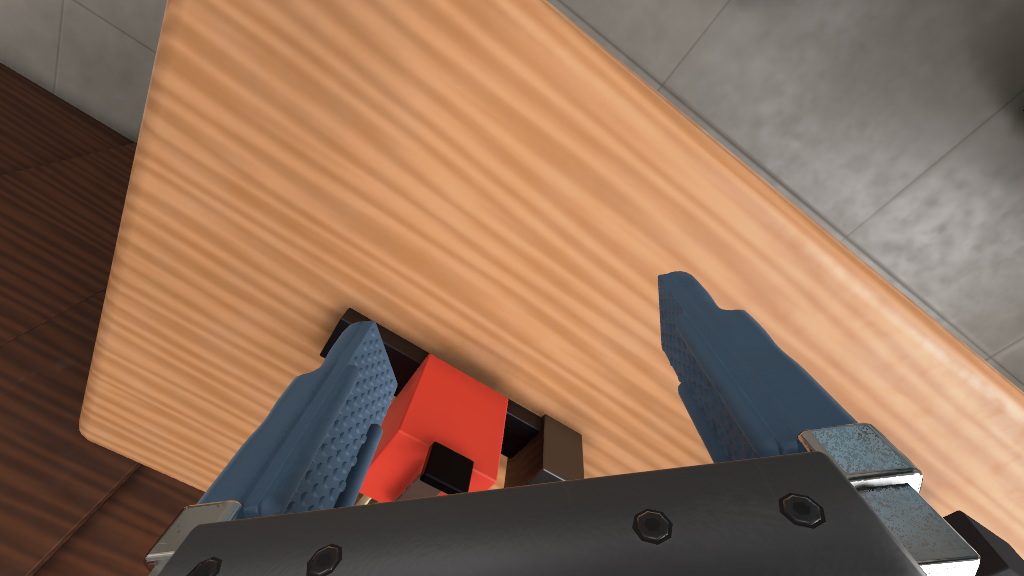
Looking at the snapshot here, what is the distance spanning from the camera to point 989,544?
0.346 metres

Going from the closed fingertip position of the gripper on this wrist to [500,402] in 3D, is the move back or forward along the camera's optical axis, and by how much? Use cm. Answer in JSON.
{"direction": "forward", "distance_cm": 26.7}

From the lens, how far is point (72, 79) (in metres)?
1.075

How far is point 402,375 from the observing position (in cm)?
43.0

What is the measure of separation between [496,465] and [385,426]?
10.8 centimetres

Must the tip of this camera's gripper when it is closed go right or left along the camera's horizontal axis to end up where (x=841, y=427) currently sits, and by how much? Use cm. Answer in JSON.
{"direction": "right", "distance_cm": 5.2}

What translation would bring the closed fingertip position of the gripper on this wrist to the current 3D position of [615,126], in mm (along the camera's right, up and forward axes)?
(72, 133, 167)

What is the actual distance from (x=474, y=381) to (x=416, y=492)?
109mm

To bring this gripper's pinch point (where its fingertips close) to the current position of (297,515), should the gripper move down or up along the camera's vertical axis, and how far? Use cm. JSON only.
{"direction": "down", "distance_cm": 1.9}

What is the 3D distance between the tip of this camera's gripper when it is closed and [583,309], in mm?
253

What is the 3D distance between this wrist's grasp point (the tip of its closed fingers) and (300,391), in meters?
0.070

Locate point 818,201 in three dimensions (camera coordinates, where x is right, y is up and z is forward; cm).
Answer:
(73.1, 20.6, 105.3)

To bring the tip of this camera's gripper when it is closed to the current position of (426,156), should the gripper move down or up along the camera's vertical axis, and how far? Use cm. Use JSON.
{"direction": "up", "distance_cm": 11.8}

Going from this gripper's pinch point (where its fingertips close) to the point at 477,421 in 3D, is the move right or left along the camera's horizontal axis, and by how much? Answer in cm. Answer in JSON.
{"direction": "left", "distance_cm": 3.3}

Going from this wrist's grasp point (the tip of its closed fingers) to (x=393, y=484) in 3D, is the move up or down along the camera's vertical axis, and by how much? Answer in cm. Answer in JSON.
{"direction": "down", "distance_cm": 14.6}

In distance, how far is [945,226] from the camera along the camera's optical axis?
41.52 inches

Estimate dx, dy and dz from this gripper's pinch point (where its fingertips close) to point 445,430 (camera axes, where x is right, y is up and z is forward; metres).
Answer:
(-0.056, -0.100, 0.204)

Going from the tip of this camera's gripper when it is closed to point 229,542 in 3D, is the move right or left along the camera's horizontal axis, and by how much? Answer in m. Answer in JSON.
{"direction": "left", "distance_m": 0.044}

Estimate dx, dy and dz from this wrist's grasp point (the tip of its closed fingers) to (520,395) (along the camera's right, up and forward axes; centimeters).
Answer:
(0.6, -9.5, 30.3)
